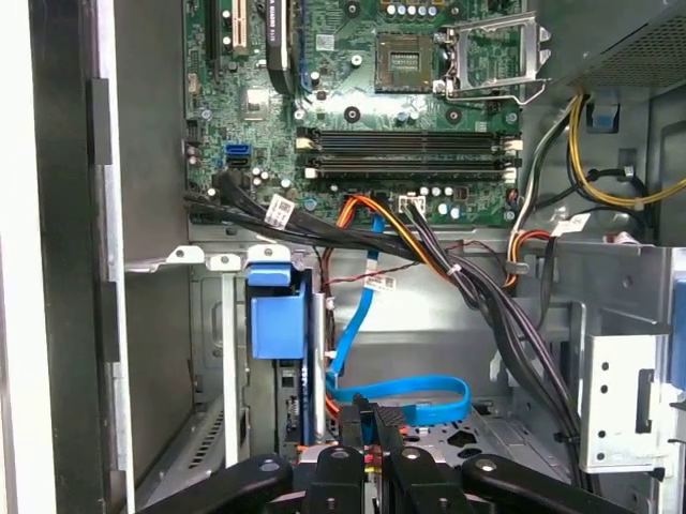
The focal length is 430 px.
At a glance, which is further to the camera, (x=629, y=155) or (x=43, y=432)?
(x=629, y=155)

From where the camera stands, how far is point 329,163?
302 mm

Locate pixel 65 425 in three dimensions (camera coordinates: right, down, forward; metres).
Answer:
(-0.105, 0.062, 0.160)

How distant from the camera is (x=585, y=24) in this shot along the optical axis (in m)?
0.247

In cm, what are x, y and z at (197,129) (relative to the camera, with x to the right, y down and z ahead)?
(-10.1, -9.5, 29.9)

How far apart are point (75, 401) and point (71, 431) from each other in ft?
0.039

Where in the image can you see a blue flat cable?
[398,390]

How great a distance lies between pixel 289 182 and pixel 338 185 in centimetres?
3.5

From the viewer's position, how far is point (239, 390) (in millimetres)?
186

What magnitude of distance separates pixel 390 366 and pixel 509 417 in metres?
0.101

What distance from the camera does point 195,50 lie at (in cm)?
30.3

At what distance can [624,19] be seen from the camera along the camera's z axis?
0.705ft

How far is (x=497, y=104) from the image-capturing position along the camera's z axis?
12.04 inches

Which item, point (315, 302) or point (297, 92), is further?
point (297, 92)

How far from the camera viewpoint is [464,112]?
31.4 centimetres

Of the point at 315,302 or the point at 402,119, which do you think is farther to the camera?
the point at 402,119

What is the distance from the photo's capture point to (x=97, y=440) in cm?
16.1

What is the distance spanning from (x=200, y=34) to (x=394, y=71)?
142 mm
